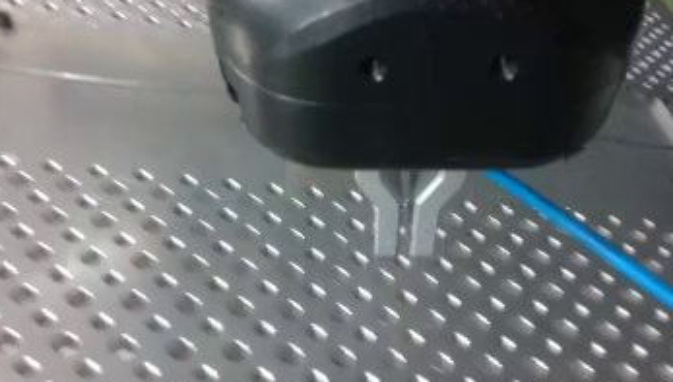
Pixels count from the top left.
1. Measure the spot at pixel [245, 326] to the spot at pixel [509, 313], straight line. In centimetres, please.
11.4
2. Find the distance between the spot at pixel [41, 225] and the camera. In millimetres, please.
252
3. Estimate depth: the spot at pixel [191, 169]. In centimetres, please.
28.9
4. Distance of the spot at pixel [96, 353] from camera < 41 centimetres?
Yes
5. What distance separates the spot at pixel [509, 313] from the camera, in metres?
0.254
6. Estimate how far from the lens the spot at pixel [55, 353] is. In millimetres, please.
213
